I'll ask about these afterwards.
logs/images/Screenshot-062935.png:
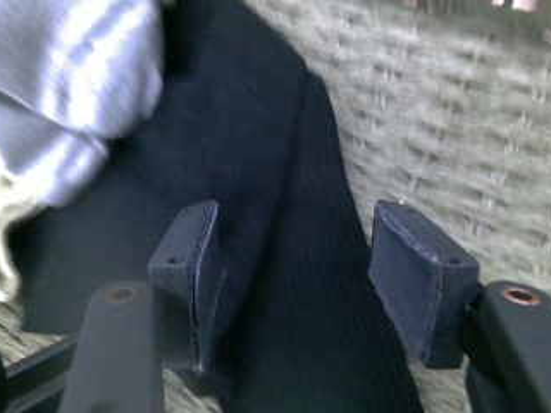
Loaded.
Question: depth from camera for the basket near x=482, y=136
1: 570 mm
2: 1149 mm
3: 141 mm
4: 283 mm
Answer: 3

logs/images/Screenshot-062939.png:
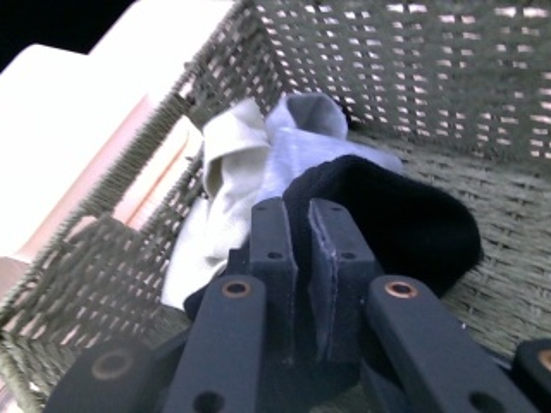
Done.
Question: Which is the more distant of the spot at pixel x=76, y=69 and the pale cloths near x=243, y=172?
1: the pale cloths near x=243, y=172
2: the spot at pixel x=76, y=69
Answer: 2

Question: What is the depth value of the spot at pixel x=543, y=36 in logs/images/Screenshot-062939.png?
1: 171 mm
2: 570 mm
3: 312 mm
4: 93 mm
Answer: 1

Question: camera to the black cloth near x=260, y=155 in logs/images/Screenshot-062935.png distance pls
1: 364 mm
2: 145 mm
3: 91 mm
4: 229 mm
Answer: 2

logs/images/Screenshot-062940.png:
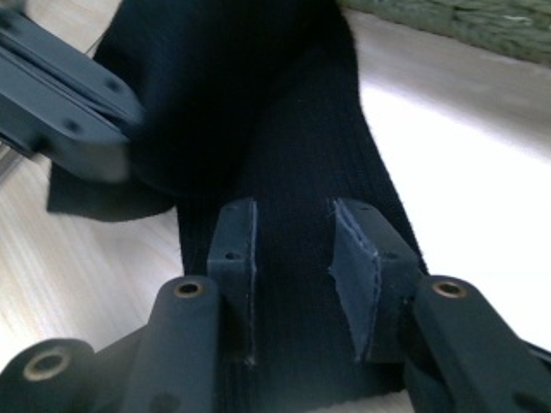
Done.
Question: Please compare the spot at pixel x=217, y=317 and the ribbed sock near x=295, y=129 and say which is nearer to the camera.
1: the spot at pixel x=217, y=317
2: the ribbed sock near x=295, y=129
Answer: 1

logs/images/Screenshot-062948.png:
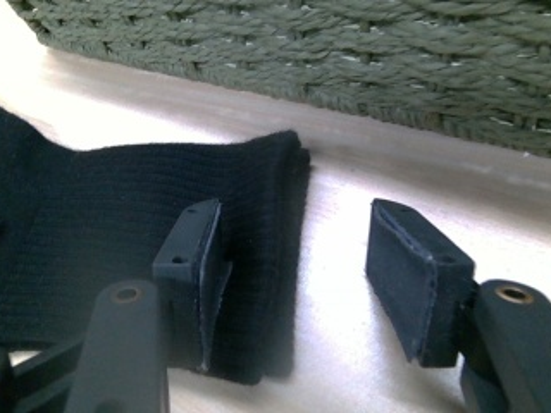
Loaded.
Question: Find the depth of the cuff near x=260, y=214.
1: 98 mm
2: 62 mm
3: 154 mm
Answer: 1

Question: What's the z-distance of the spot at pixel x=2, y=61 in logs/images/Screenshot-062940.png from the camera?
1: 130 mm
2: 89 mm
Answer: 2

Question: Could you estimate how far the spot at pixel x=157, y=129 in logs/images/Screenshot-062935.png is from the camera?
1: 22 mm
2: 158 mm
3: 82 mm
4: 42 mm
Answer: 2

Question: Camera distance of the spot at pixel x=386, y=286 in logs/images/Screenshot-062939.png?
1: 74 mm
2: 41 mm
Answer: 1

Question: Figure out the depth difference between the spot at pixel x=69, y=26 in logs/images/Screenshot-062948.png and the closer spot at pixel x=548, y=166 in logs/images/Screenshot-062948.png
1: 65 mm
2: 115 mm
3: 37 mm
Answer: 1

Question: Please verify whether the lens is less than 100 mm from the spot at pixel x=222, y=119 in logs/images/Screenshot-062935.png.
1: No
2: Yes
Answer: 1

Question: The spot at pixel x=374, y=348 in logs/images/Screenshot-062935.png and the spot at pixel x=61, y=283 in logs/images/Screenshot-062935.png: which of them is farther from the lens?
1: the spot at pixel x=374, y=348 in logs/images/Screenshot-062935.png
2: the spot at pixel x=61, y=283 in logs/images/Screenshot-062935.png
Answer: 2

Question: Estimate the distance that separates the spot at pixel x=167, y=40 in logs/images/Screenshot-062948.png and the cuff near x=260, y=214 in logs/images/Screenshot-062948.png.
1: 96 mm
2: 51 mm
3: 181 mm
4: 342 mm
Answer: 1

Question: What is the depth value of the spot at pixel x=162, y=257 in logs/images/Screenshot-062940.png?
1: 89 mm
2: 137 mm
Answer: 2

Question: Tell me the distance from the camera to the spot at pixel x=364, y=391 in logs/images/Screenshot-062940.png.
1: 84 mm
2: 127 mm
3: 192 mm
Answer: 1

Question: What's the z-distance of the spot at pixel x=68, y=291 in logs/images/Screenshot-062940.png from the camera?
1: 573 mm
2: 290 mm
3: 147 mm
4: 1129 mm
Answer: 3

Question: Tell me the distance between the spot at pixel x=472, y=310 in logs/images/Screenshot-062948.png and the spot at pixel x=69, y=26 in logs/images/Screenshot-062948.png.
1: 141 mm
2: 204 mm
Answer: 2

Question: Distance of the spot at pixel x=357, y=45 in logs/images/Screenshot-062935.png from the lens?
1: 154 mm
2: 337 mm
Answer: 1

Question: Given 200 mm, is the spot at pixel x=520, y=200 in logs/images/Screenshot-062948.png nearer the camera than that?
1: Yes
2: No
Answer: 1

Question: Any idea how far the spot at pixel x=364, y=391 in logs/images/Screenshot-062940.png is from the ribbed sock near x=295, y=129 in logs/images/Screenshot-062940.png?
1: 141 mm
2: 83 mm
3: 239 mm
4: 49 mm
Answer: 2

